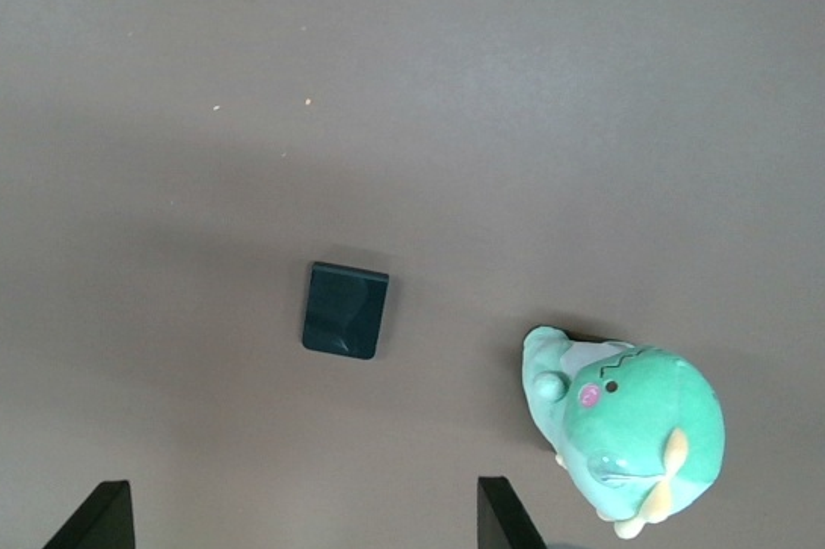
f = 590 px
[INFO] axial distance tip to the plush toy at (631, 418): 20.8 centimetres.
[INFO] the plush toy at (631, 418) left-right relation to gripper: Right.
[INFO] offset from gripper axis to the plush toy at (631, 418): 20.0 centimetres to the right; 5.7 centimetres down.
